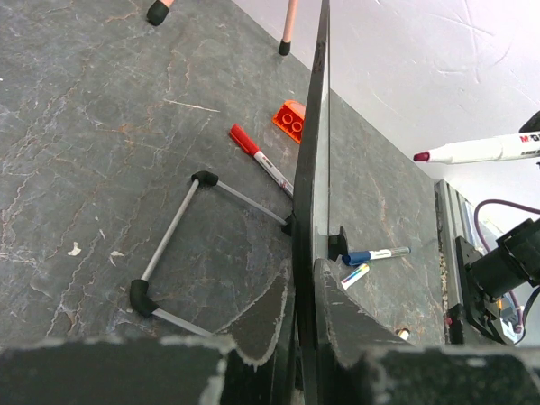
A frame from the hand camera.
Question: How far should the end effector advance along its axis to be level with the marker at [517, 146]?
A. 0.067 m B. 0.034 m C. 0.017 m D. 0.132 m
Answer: B. 0.034 m

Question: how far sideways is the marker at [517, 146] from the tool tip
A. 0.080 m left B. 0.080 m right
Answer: B. 0.080 m right

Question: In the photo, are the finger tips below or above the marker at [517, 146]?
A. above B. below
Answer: B. below

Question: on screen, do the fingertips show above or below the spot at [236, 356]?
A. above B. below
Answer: A. above

